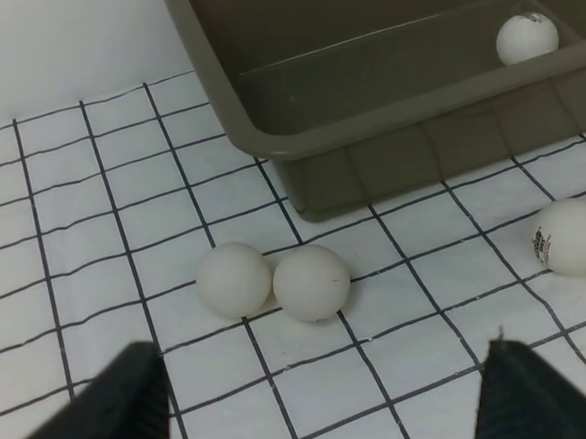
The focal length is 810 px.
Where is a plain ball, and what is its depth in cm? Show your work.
Position in the image: (311, 276)
Edge pixels: (277, 300), (346, 266)
Size in pixels = √((346 - 277)² + (300 - 266)²) = 77 px
Actual size ≈ 4.0 cm
Distance = focal length · actual size / size in pixels = 810 · 4.0 / 77 = 42.1 cm
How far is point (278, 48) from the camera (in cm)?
59.2
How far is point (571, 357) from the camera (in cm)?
40.5
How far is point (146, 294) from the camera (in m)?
0.46
